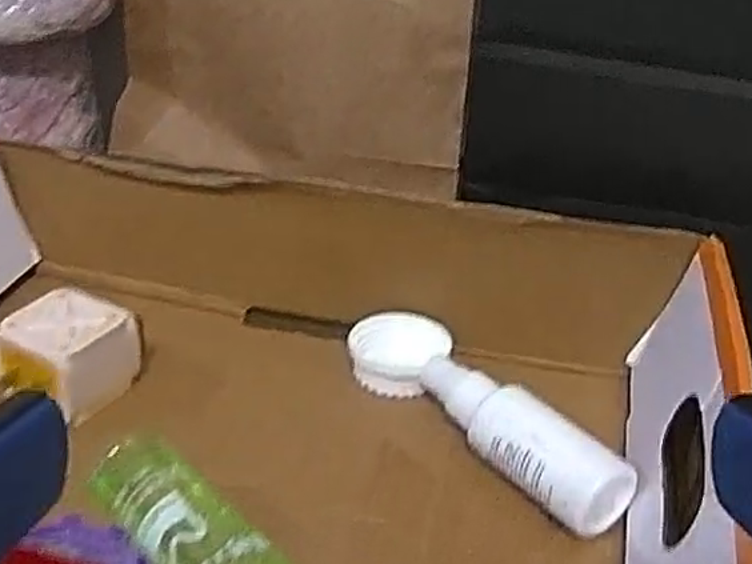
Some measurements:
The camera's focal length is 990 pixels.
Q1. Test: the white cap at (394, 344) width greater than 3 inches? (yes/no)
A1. No.

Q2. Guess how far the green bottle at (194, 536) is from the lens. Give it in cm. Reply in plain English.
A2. Looking through the camera, the green bottle at (194, 536) is about 26.9 centimetres away.

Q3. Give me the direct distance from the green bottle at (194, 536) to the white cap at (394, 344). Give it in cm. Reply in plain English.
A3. The distance of the green bottle at (194, 536) from the white cap at (394, 344) is about 15.3 centimetres.

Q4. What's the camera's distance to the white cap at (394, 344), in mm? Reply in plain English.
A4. The camera is separated from the white cap at (394, 344) by 407 millimetres.

